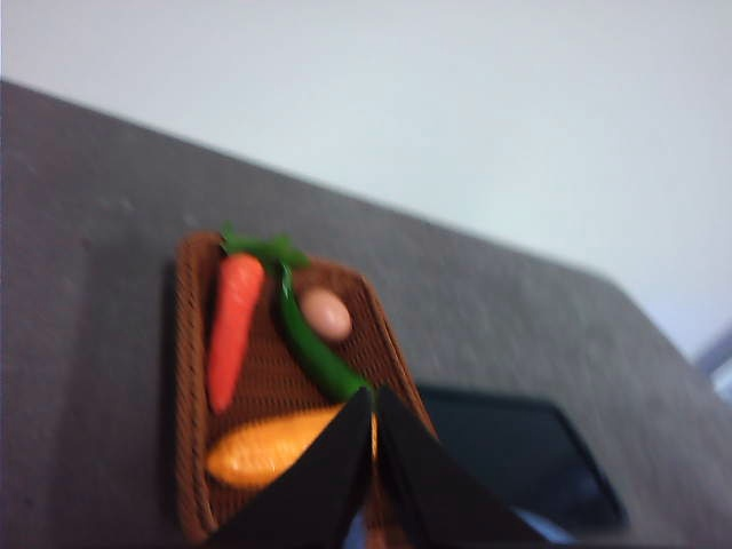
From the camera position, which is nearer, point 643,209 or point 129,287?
point 129,287

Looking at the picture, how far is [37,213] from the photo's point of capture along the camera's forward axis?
479mm

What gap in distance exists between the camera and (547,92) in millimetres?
852

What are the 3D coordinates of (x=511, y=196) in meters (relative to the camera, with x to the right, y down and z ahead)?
(0.259, -0.149, 0.982)

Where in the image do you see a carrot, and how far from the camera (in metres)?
[231, 326], 0.419 metres

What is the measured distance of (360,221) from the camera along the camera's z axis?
80.5 cm

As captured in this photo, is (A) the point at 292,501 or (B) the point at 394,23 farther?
(B) the point at 394,23

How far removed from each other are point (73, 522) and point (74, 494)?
17 mm

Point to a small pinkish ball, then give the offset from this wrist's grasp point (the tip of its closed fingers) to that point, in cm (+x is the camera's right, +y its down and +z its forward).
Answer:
(326, 312), offset (-4.7, 0.6, 37.4)

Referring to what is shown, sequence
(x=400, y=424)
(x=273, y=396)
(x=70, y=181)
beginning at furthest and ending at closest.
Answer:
(x=70, y=181) > (x=273, y=396) > (x=400, y=424)

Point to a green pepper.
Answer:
(311, 344)

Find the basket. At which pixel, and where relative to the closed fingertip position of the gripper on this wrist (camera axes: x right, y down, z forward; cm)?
[196,379], offset (-11.9, 3.9, 22.0)

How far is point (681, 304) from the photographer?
142.8 centimetres

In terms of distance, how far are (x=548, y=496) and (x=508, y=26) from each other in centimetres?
63.3

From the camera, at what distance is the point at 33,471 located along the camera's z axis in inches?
12.37

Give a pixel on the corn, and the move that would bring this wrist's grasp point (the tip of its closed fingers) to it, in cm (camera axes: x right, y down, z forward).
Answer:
(269, 450), offset (-6.9, 8.4, 21.5)

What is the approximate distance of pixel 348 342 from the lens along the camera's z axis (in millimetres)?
514

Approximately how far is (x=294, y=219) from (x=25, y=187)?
1.005ft

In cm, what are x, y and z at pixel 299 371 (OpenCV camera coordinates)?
(-6.8, 8.7, 46.8)

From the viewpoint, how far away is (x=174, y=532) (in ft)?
1.073

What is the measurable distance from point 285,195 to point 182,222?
0.654ft

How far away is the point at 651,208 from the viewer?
1.117m
